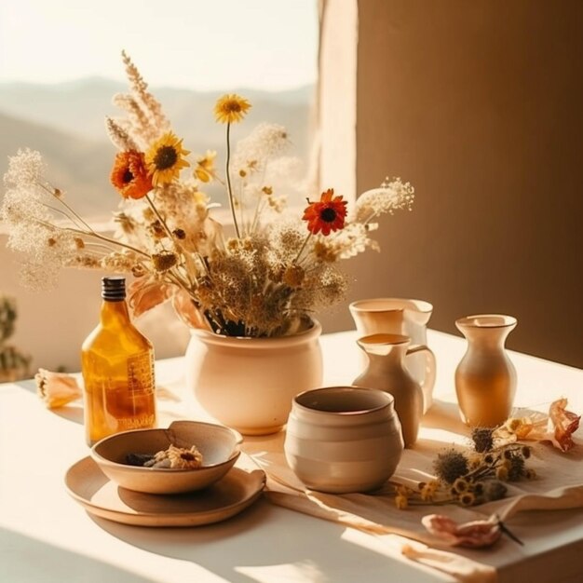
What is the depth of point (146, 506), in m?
1.307
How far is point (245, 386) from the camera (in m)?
1.496
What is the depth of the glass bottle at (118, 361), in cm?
147.6
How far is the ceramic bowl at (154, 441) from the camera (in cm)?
135.1
